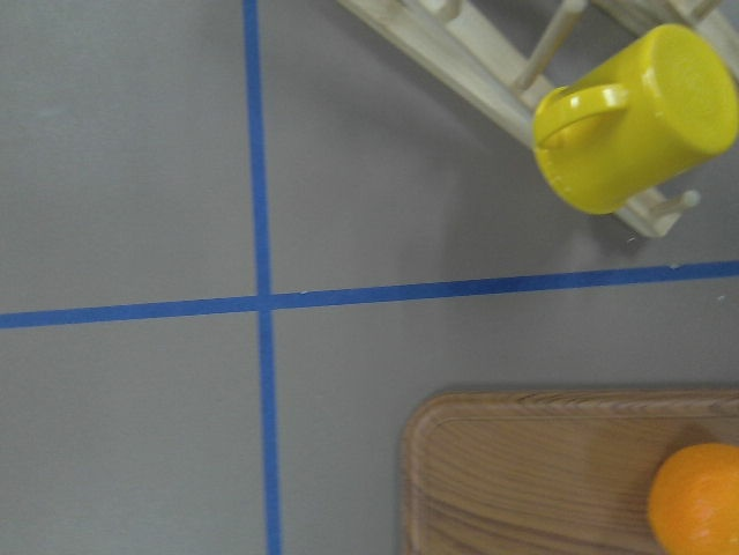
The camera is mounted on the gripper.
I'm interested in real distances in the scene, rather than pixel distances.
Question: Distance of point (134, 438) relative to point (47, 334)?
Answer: 0.093 meters

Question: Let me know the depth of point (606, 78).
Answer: 0.250 meters

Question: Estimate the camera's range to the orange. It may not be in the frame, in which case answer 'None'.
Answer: 0.281 meters

